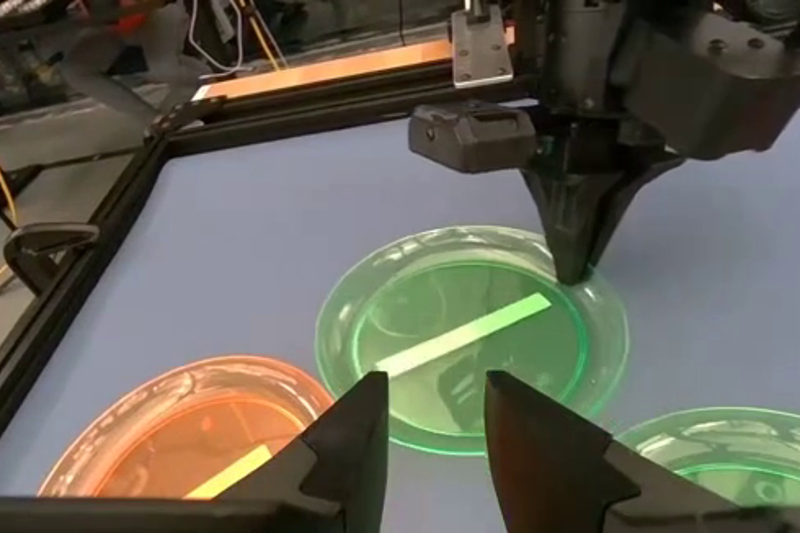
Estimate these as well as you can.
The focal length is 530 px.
how far is the hand from the held green plate at (469, 335) at the finger tips
0.182 m.

Should the end effector go left or right so it's aligned with the orange plate at (193, 435)?
Left.

Tell me the distance from the viewpoint to the orange plate at (193, 435).
0.266 m.

